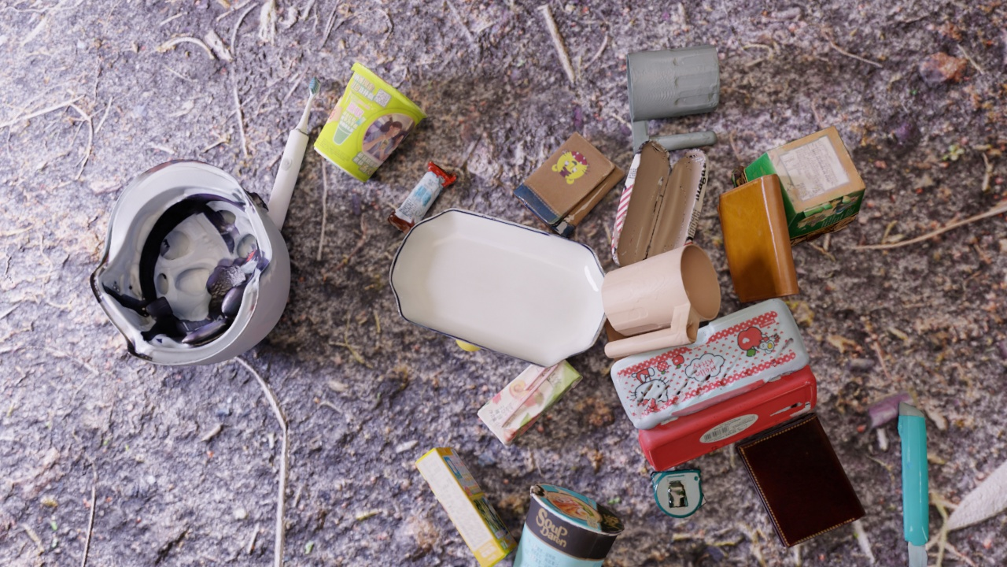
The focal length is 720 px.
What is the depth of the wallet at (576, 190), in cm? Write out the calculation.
Edges: (599, 150), (538, 217)
Physical size ≈ 11.4 cm
Apparent size = √((599 - 538)² + (217 - 150)²) = 91 px
Distance from the camera = focal length × physical size / apparent size = 720 × 11.4 / 91 = 90.2 cm
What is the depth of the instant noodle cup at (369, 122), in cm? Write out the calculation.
Edges: (392, 86), (335, 165)
Physical size ≈ 12.6 cm
Apparent size = √((392 - 335)² + (165 - 86)²) = 97 px
Distance from the camera = focal length × physical size / apparent size = 720 × 12.6 / 97 = 93.5 cm
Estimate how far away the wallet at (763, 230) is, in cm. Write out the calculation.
Edges: (746, 181), (768, 298)
Physical size ≈ 13.4 cm
Apparent size = √((768 - 746)² + (298 - 181)²) = 119 px
Distance from the camera = focal length × physical size / apparent size = 720 × 13.4 / 119 = 81.1 cm
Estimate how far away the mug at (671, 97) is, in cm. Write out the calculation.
Edges: (671, 49), (671, 151)
Physical size ≈ 12.5 cm
Apparent size = 151 - 49 = 102 px
Distance from the camera = focal length × physical size / apparent size = 720 × 12.5 / 102 = 88.2 cm
